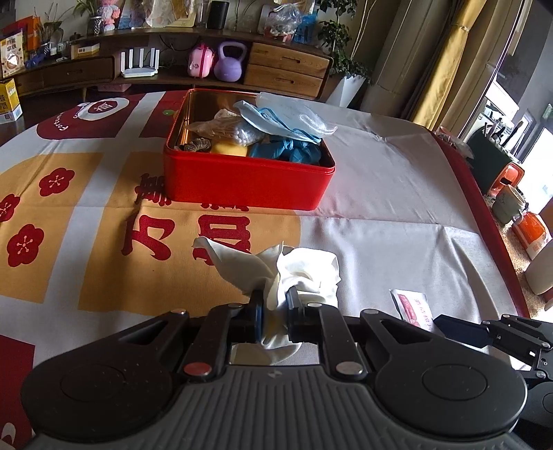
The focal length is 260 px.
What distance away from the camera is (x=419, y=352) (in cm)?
6.0

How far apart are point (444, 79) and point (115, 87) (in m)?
2.175

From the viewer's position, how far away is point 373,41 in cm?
135.8

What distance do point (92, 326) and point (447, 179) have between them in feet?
2.004

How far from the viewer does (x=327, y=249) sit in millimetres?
264

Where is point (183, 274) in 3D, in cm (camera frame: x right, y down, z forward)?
(-7.7, 3.7, 20.9)

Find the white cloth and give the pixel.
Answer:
(297, 273)

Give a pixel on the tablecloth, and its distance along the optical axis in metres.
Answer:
(397, 249), 0.293 metres

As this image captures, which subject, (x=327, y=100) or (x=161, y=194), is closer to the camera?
(x=161, y=194)

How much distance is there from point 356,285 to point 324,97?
5.491ft

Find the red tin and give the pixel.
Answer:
(249,183)

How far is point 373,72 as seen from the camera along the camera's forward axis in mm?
1510

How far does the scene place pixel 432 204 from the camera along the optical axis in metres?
0.401

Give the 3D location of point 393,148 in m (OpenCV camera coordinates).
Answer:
(0.263, -0.180, 0.505)

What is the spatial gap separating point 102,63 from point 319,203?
163.0 centimetres

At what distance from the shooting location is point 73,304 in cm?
16.0

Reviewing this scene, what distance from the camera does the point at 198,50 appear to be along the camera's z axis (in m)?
1.219

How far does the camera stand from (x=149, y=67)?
1.299 m

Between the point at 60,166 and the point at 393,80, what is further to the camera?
the point at 393,80

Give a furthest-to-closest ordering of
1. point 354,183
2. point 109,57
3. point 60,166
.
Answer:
point 109,57 > point 354,183 > point 60,166
